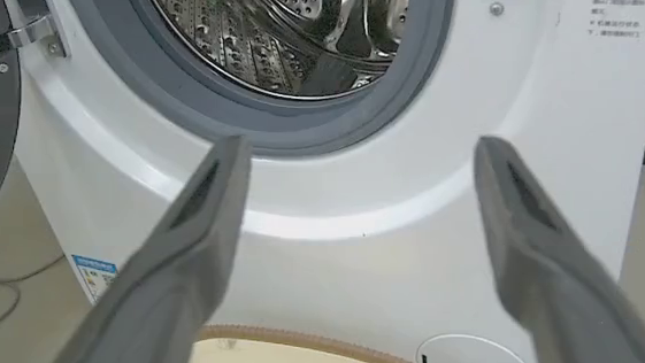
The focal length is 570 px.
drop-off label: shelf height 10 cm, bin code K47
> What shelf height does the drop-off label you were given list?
10 cm
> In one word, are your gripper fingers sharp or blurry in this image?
Blurry
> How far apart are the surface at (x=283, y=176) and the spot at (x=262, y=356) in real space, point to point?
about 18.5 cm
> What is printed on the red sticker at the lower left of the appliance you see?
That sticker is blue and white, not red.
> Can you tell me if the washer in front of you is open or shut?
It is open.
